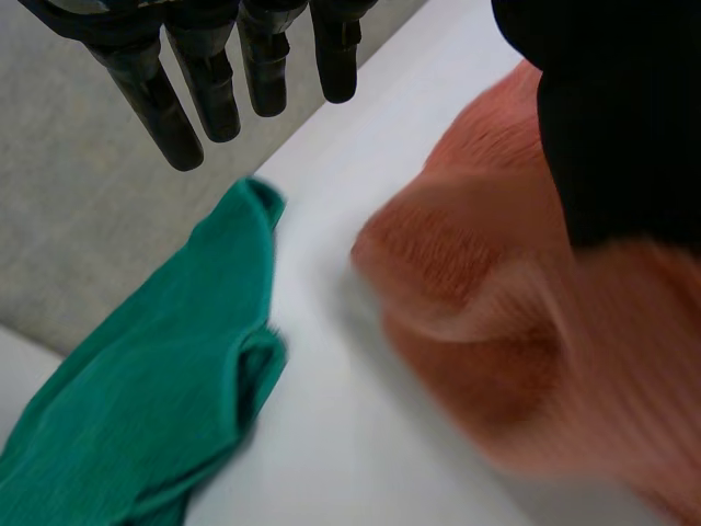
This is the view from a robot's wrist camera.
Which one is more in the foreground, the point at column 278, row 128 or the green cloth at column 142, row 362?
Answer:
the green cloth at column 142, row 362
